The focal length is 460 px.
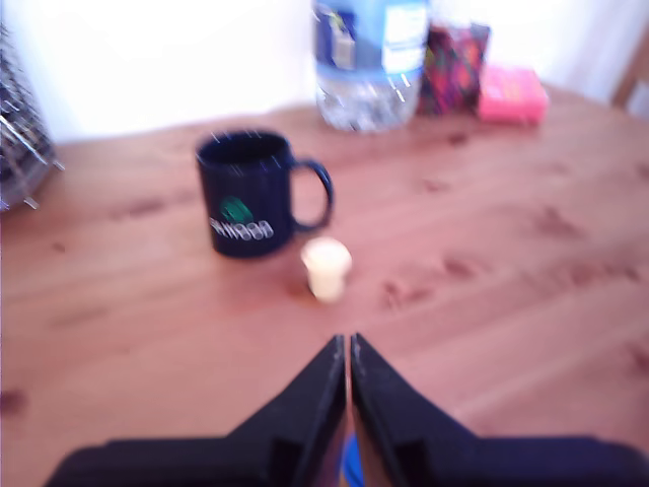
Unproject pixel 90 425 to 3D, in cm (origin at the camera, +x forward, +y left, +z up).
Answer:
(28.7, 14.7, -11.1)

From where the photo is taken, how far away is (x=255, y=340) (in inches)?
13.49

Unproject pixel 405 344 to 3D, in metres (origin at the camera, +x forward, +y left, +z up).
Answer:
(0.339, -0.058, -0.072)

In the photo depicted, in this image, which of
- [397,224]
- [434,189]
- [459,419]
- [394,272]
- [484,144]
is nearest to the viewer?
[459,419]

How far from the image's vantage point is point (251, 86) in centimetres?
68.8

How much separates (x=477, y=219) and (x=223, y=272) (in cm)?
26.0

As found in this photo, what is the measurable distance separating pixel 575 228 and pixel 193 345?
377mm

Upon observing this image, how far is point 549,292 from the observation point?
38.4 cm

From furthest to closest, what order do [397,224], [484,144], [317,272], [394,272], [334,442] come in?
[484,144], [397,224], [394,272], [317,272], [334,442]

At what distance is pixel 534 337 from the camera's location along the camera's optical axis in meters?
0.345

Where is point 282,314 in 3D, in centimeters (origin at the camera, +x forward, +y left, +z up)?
(36.4, 3.6, -5.3)

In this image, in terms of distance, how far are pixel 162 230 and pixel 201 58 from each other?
11.98 inches

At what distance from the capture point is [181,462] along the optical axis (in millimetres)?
55

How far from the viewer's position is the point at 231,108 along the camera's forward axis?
69.4cm

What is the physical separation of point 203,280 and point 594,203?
41.4cm

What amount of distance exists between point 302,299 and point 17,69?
1.328ft

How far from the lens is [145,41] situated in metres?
0.595

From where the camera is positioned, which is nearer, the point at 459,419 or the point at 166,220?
the point at 459,419

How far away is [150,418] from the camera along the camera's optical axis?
0.954 feet

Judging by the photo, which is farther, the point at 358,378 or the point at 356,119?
the point at 356,119

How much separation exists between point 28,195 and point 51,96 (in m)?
0.171

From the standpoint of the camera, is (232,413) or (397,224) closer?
(232,413)

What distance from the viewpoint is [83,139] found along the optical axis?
62.8cm
